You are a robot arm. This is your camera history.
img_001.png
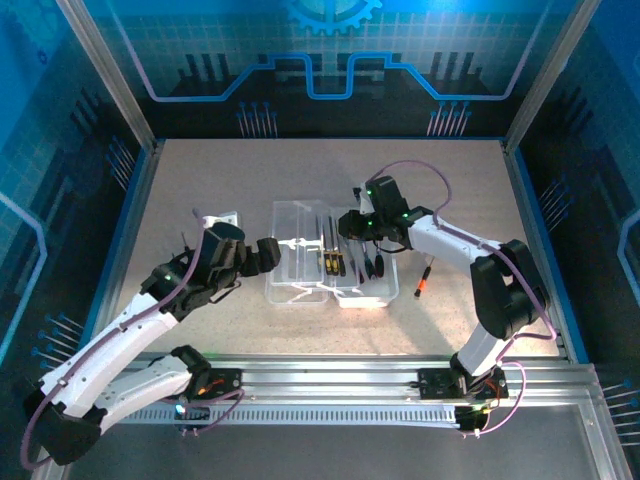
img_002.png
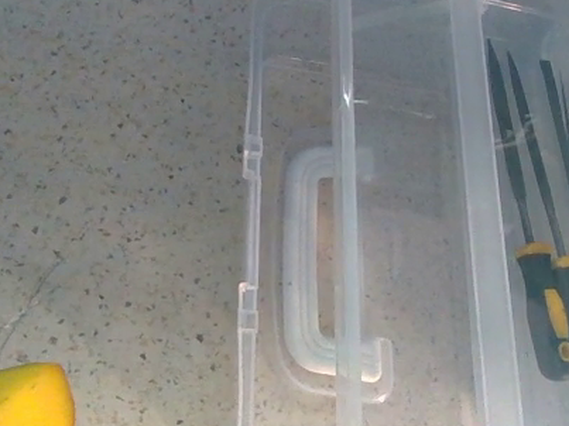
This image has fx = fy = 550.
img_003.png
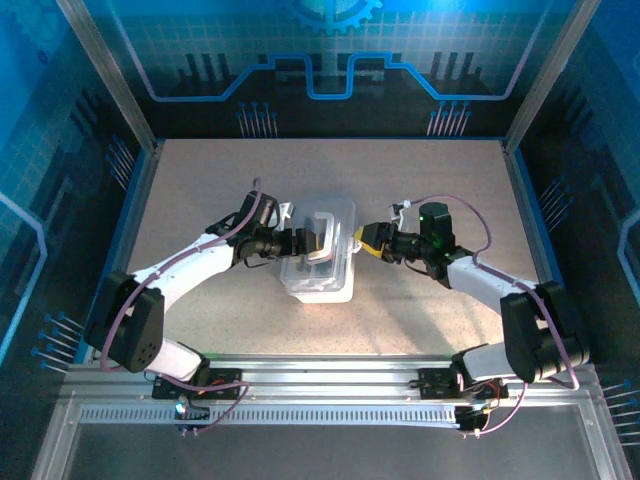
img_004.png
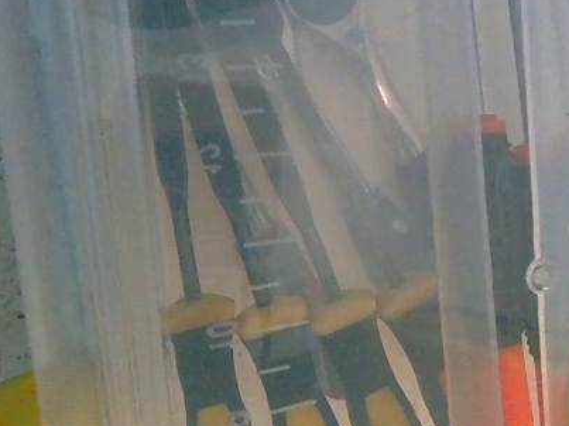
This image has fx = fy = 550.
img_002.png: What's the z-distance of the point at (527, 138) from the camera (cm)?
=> Around 27.1cm
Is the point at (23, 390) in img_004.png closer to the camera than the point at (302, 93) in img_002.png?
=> Yes
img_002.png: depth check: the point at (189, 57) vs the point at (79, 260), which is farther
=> The point at (189, 57)
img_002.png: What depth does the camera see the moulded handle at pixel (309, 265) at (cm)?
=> Around 30.4cm
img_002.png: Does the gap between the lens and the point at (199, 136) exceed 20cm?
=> Yes
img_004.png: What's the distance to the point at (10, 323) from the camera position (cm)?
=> Around 16.6cm
